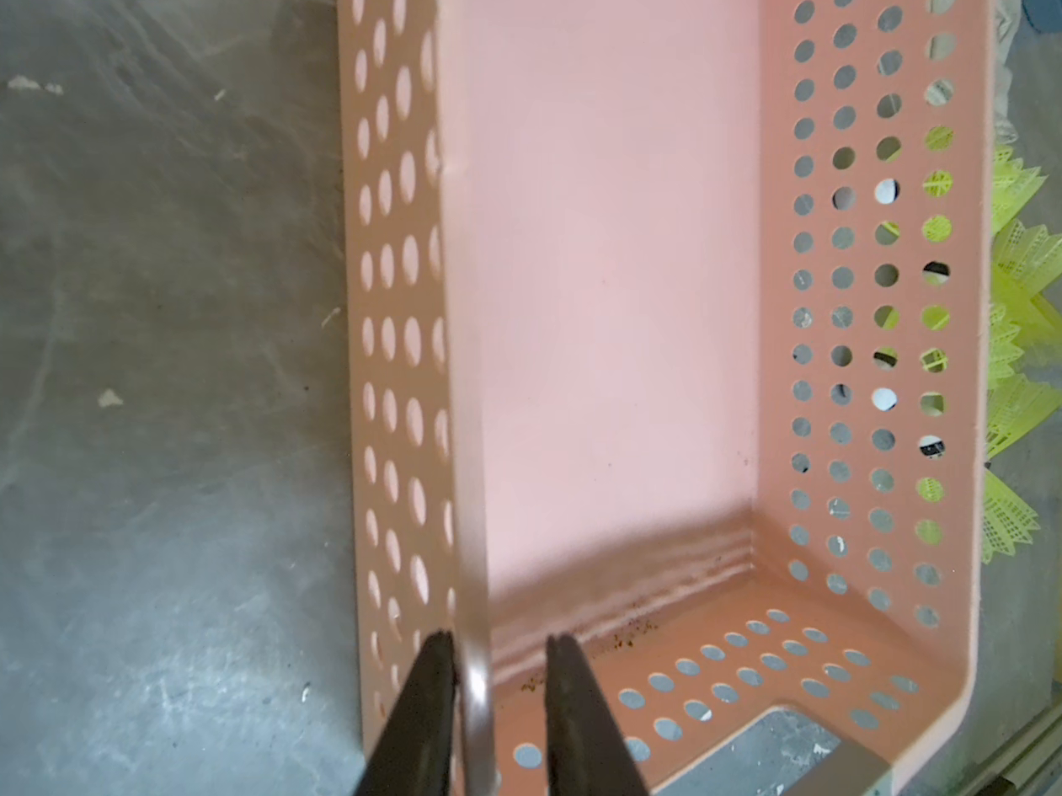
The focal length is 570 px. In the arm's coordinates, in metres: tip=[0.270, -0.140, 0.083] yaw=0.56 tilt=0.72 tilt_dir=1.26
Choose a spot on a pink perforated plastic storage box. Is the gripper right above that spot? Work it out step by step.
Pink perforated plastic storage box: at (669, 59)
Going straight down, the gripper lands at: (488, 662)
Gap right in the picture ≈ 0.131 m
Gap up in the picture ≈ 0.151 m
Picture right, in the arm's axes = (cos(yaw), sin(yaw)) = (cos(0.56), sin(0.56)) = (0.847, 0.531)
Picture up, in the arm's axes = (-sin(yaw), cos(yaw)) = (-0.531, 0.847)
Move = gap right × picture right + gap up × picture up = 0.131 × (0.847, 0.531) + 0.151 × (-0.531, 0.847) = (0.031, 0.197) m
Goal = tip + move = (0.270, -0.140) + (0.031, 0.197) = (0.301, 0.057) m
Distance to move = √(0.031² + 0.197²) = 0.199 m
Lined up (within 0.02 m)? 0.199 ≥ 0.02, so no
